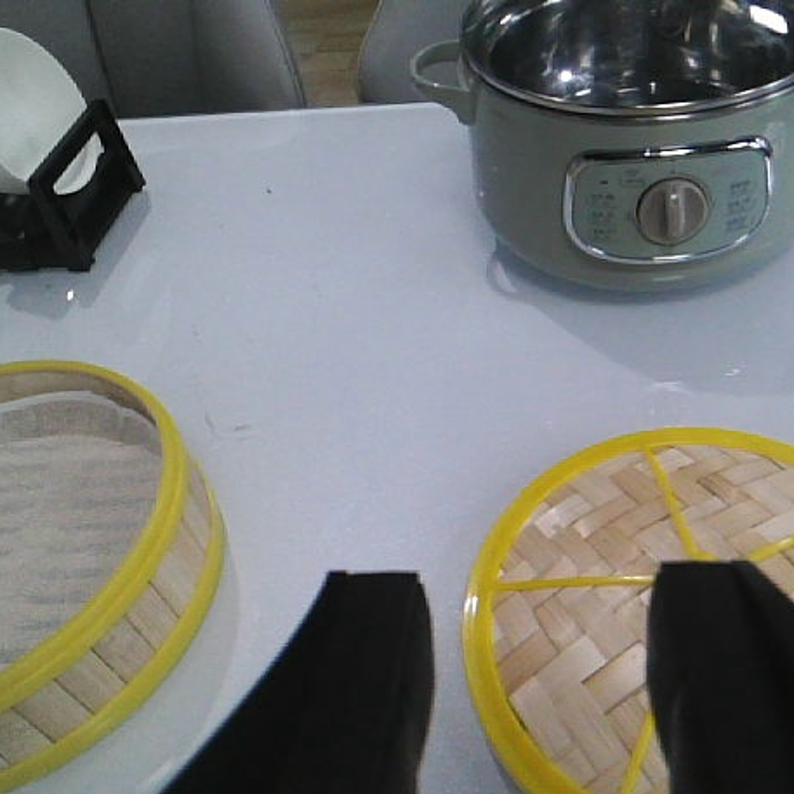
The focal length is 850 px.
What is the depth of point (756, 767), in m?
0.078
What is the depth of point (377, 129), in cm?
75.0
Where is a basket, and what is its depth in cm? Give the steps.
Pixel: (94, 516)
Opposite edges: (96, 367), (96, 739)
Span in pixels = 739 - 367 = 372 px
Actual span ≈ 19.2 cm
Depth = focal length · actual span / span in pixels = 850 · 19.2 / 372 = 43.9 cm
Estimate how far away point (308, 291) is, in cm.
60.5
